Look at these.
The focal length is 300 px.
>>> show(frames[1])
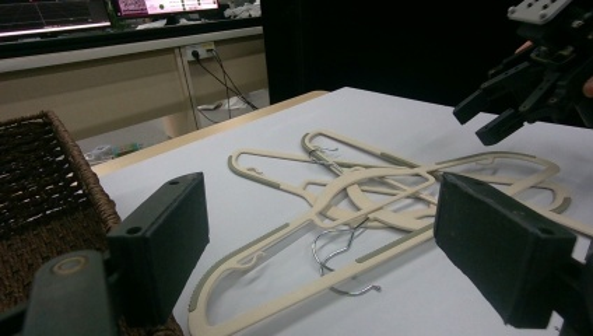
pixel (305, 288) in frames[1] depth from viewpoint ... 246 millimeters.
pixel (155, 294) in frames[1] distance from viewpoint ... 68 millimeters.
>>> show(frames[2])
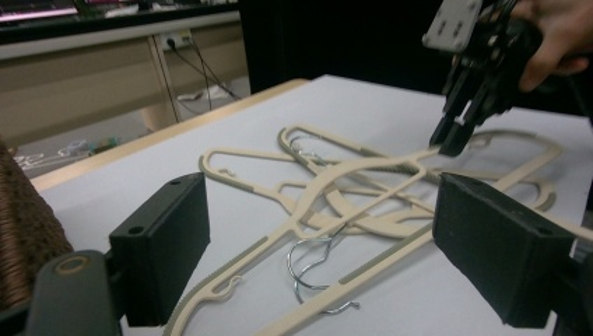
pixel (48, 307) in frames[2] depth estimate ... 50 millimeters.
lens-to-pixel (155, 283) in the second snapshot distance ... 68 millimeters.
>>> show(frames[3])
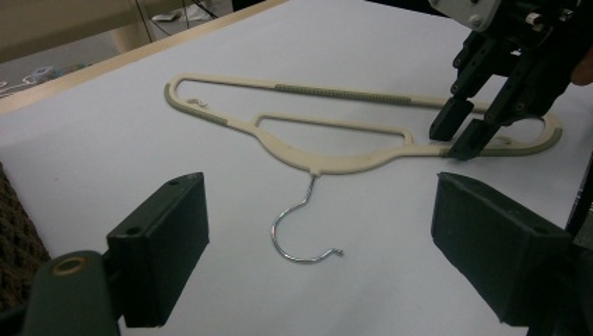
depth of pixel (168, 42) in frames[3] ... 506 millimeters.
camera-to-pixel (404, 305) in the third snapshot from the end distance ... 230 millimeters.
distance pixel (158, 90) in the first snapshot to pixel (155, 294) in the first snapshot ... 1650 millimeters.
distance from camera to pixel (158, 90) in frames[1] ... 1520 millimeters.
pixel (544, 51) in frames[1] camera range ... 313 millimeters.
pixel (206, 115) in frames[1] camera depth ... 2002 millimeters.
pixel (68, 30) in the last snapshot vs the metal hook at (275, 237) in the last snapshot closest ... The metal hook at (275, 237) in the last snapshot.
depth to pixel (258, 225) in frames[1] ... 321 millimeters.
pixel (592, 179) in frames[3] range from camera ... 239 millimeters.
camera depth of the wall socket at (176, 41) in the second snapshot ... 1496 millimeters.
